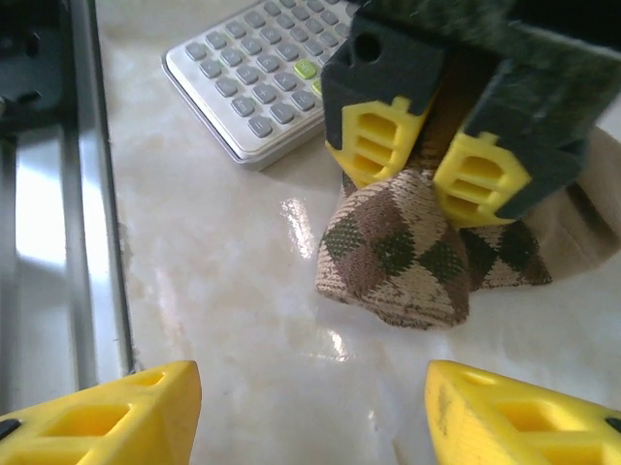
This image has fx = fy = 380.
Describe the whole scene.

A pale, glossy surface holds a patterned brown, tan and green sock, which is pinched by a dark gripper with yellow fingertips. A silver device with rows of grey buttons lies behind it, and a metallic frame runs along the left side. Two more yellow fingertips reach in from the bottom corners.

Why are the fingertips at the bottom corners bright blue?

They aren't blue; they are yellow.

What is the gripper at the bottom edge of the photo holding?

Nothing; its jaws are open and empty.

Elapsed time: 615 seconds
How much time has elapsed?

615 seconds

Tell me by how much point (521, 287) is farther from the camera than the rolled argyle sock at (398, 247). Measure in millimeters. Tell me briefly.

Looks like 44 mm.

